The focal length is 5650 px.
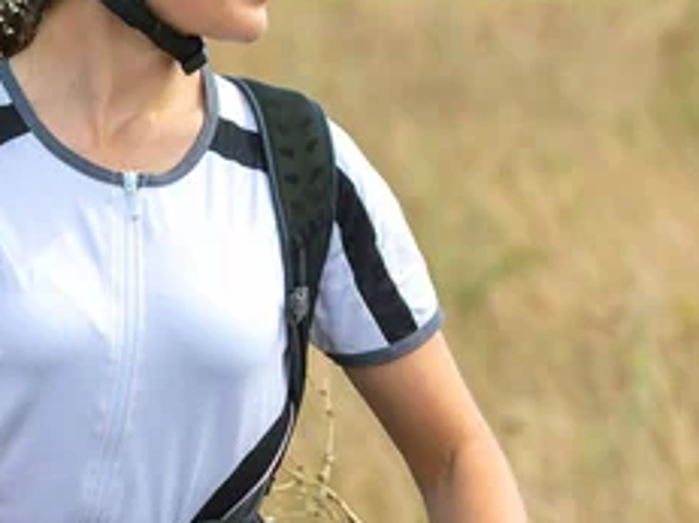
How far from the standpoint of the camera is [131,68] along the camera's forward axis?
6.92 meters

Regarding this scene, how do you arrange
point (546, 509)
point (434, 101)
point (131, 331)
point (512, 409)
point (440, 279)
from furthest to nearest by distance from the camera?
point (434, 101)
point (440, 279)
point (512, 409)
point (546, 509)
point (131, 331)

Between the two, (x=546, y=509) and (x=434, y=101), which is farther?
(x=434, y=101)

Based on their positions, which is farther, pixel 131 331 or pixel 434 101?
pixel 434 101

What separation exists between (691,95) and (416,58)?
3843 mm

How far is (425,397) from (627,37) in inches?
1159

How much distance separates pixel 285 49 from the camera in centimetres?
3609

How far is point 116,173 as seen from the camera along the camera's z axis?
671 centimetres

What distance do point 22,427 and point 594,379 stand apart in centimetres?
1248

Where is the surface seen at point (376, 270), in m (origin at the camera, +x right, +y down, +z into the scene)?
(0.03, 0.01, 6.99)

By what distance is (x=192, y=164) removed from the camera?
22.3 ft

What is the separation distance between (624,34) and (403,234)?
97.7ft

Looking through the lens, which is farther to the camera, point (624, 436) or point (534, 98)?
point (534, 98)

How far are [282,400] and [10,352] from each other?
0.44 meters

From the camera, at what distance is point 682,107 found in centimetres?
3131

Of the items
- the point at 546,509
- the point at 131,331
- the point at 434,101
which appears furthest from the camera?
the point at 434,101

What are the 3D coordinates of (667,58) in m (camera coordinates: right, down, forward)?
(1.98, -1.26, 35.30)

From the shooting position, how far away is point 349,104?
31476 millimetres

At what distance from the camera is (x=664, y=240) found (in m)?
22.4

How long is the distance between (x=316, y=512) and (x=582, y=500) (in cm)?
657

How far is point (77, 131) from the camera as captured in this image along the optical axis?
269 inches

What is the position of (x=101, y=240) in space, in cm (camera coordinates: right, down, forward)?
(-29, -2, 664)

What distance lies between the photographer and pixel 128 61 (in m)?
6.93
